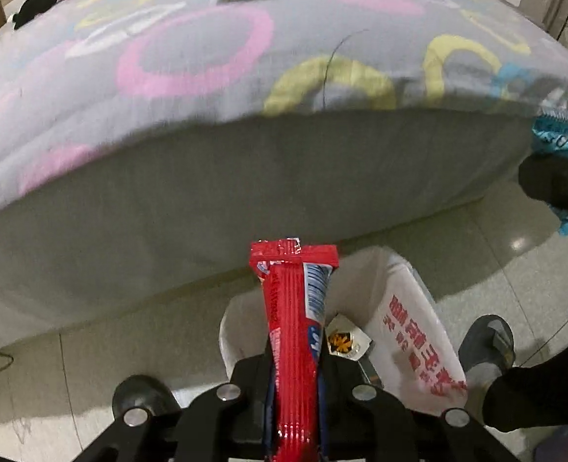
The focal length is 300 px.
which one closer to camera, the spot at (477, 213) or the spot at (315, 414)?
The spot at (477, 213) and the spot at (315, 414) differ in depth, and the closer of them is the spot at (315, 414).
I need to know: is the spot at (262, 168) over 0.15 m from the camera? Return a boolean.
true
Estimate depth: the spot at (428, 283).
Measured from the camera, the spot at (428, 283) is 0.556 m away.
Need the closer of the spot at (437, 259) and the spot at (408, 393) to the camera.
Looking at the spot at (437, 259) and the spot at (408, 393), what sits nearer the lens is the spot at (408, 393).
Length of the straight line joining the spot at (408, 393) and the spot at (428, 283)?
Straight-line distance, the spot at (408, 393) to the spot at (428, 283): 0.274 m.
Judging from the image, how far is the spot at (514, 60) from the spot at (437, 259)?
Measured point to point, the spot at (514, 60) and the spot at (437, 259) are 0.468 m apart.
